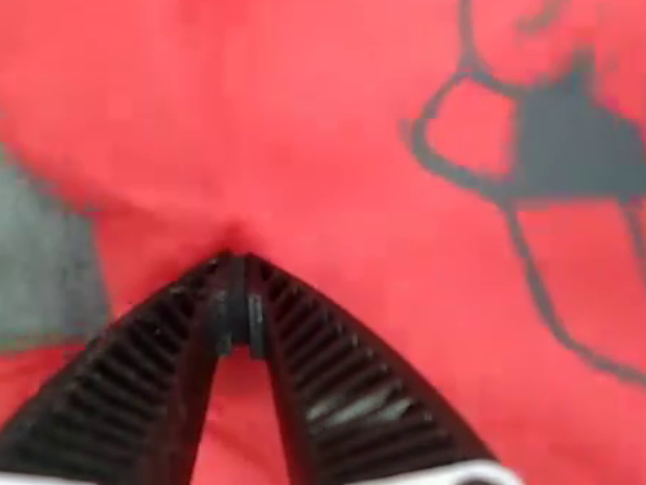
**Which lies at a shorter distance from the camera: pixel (597, 416) or pixel (141, 65)?**
pixel (141, 65)

**From where this photo was taken, how far away is pixel (71, 416), in millimetres?**
90

**Tell me how far into the scene pixel (228, 10) sits, measured from the camera. [millimetres]**
112

**What's the range from the camera to pixel (296, 274), in millimetres?**
130

**Could you estimate how far pixel (623, 68) is from the camera, in millimetres?**
119

